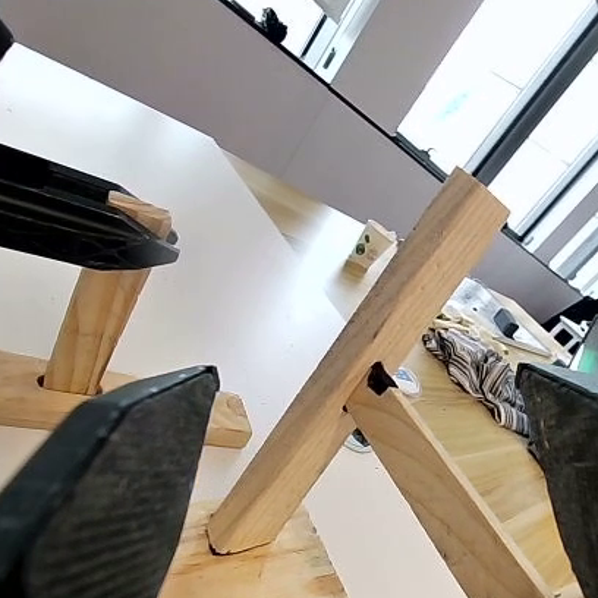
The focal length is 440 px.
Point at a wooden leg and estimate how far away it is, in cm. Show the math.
Pixel: (450, 238)
Endpoints: (229, 552), (485, 189)
Apparent size = √((485 - 229)² + (552 - 189)²) = 444 px
Actual size ≈ 20.5 cm
Depth = focal length · actual size / apparent size = 440 · 20.5 / 444 = 20.3 cm
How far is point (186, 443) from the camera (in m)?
0.09
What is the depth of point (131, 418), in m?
0.07
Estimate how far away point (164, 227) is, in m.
0.21
